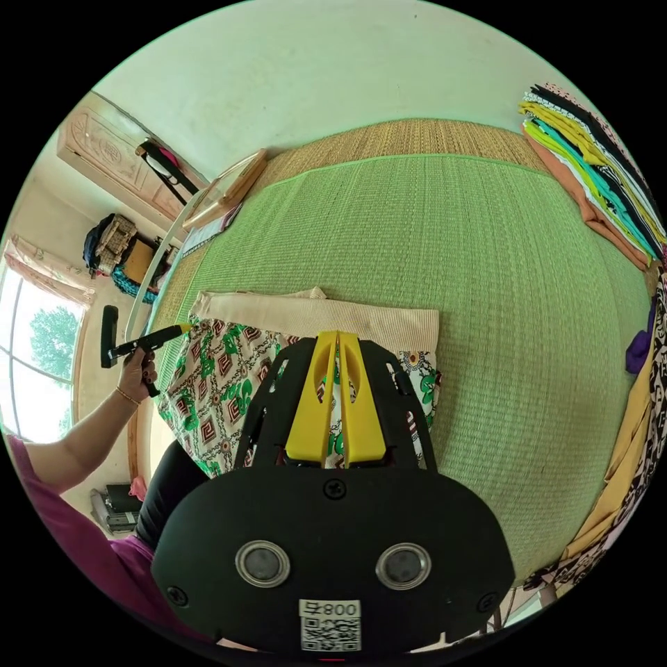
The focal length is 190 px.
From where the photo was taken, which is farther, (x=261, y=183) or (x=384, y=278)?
(x=261, y=183)

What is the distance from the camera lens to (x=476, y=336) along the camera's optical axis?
20.2 centimetres

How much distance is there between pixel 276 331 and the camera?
0.324 m

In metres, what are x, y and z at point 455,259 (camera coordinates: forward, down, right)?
(0.236, -0.116, 0.179)

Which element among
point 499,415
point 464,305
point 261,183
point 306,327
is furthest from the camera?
point 261,183

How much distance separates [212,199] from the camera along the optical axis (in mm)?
607

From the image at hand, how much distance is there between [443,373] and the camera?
0.682ft

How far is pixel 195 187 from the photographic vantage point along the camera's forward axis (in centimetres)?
77.2

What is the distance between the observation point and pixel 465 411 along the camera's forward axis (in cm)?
18.4

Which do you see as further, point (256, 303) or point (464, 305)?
point (256, 303)

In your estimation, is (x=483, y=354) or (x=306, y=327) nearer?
(x=483, y=354)

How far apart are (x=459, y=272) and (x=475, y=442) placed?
0.222 metres

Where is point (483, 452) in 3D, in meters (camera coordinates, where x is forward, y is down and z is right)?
(0.160, 0.130, 0.174)

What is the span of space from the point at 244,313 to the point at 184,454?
14.70 inches

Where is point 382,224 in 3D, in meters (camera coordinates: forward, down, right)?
(0.303, -0.204, 0.088)

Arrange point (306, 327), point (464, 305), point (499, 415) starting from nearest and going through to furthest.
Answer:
point (499, 415), point (464, 305), point (306, 327)

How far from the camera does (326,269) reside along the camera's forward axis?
1.058ft

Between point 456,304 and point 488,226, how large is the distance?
165mm

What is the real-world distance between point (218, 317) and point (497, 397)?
0.532m

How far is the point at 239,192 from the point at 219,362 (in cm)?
63.8

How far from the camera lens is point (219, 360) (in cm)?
35.8

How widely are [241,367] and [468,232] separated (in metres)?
0.452

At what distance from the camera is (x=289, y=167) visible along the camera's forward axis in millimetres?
527
